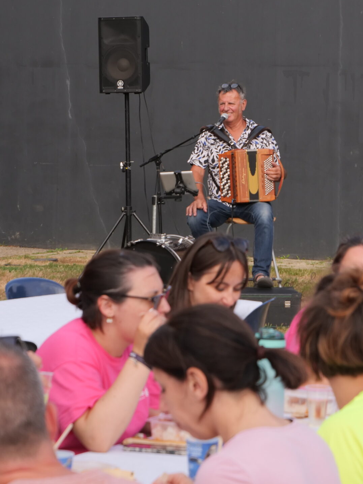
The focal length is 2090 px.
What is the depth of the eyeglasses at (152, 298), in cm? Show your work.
Edges: (119, 295), (171, 287)
True size ≈ 13.1 cm
Size in pixels = sqrt((171 - 119)^2 + (295 - 287)^2) = 53 px
Distance from the camera = focal length * true size / size in pixels = 2090 * 13.1 / 53 = 516.6 cm
